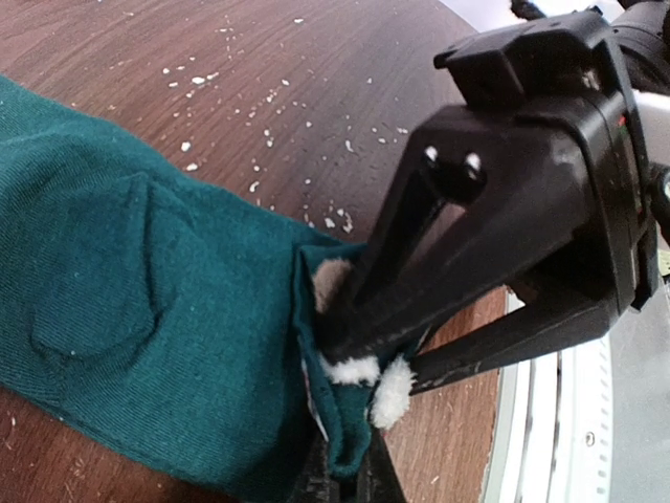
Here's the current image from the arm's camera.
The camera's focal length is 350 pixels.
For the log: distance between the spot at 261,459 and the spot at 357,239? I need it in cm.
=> Around 8.7 centimetres.
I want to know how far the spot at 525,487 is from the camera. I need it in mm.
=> Around 128 millimetres.
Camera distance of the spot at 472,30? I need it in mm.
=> Around 417 millimetres.
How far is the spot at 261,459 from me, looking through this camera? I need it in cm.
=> Around 8.2 centimetres.
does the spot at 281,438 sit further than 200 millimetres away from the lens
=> No.
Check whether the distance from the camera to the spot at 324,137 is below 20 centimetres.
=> Yes.
